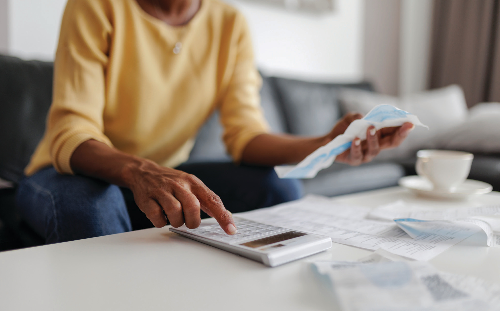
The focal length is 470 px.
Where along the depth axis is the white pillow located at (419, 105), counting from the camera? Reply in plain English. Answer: The camera is 61.5 inches from the white pillow located at (419, 105).
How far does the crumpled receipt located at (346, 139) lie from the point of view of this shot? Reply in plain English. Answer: Close to 22.9 inches.
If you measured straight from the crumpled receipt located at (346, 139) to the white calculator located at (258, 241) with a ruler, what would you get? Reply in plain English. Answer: About 7.9 inches, straight-line.
